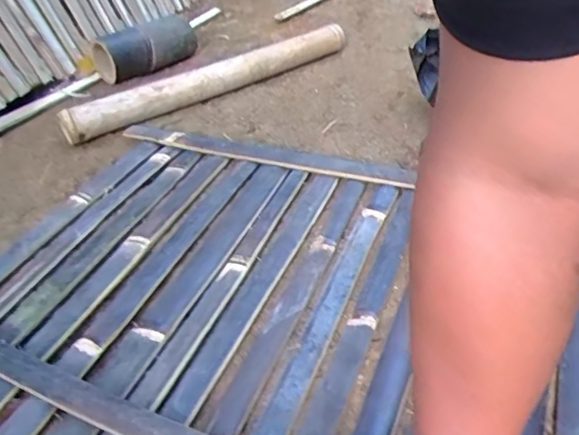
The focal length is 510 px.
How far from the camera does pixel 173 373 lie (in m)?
0.498

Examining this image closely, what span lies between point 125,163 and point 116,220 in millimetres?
130

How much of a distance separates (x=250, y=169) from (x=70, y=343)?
342 millimetres

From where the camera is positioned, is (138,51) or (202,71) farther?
(138,51)

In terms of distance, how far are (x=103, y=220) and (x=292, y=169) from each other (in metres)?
0.272

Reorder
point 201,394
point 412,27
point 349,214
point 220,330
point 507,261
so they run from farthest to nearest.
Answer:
point 412,27 > point 349,214 > point 220,330 > point 201,394 > point 507,261

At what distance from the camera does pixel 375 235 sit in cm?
61.7

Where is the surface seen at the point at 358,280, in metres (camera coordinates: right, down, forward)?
(0.076, 0.069, 0.565)

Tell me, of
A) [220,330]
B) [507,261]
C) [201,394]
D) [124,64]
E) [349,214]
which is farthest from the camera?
[124,64]

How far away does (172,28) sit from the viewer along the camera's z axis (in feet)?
4.033

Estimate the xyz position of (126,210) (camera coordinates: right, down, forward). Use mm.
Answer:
(-229, -10, 717)

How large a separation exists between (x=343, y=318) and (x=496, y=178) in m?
0.312

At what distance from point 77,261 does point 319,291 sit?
314 millimetres

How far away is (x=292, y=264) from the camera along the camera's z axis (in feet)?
1.959

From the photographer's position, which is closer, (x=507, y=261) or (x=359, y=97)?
(x=507, y=261)

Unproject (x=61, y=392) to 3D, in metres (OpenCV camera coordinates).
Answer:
(-0.212, 0.163, 0.475)

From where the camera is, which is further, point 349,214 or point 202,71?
point 202,71

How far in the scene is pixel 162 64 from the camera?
1.119 meters

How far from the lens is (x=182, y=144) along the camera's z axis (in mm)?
831

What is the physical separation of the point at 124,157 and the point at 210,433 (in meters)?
0.492

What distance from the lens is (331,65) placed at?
105.5 centimetres

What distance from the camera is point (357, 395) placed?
1.539ft

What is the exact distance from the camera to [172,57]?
44.27 inches
